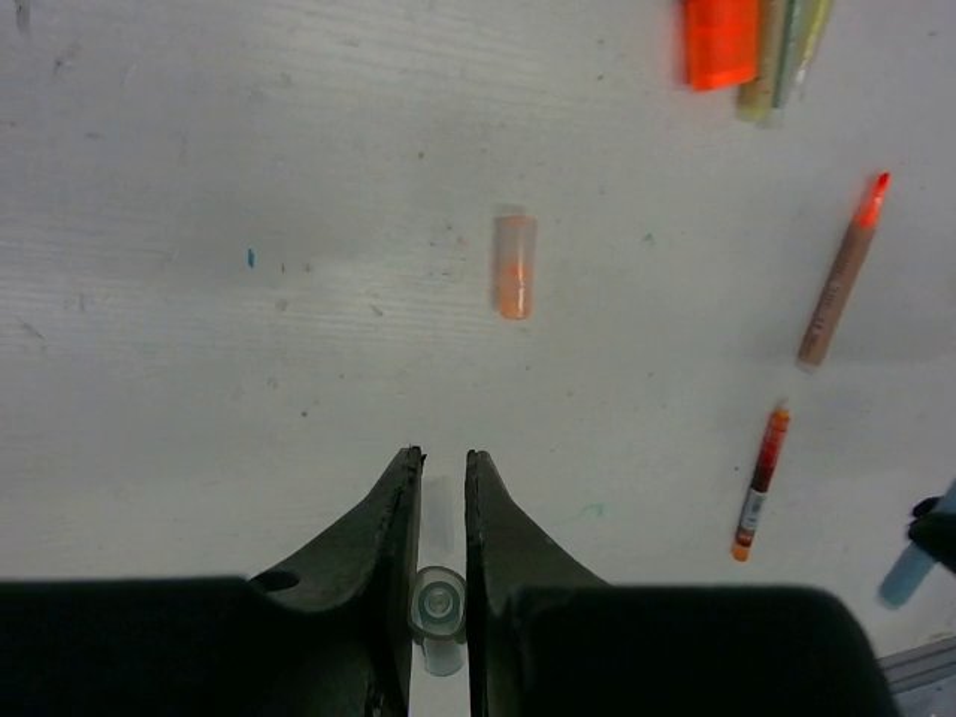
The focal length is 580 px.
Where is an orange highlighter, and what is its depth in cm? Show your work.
Pixel: (719, 26)
Endpoints: (686, 45), (758, 45)
Apparent size = 758 - 686 = 72 px
Physical size ≈ 2.6 cm
Distance = focal length * physical size / apparent size = 580 * 2.6 / 72 = 20.9 cm
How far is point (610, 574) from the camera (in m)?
0.345
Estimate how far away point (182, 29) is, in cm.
16.0
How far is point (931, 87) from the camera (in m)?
0.269
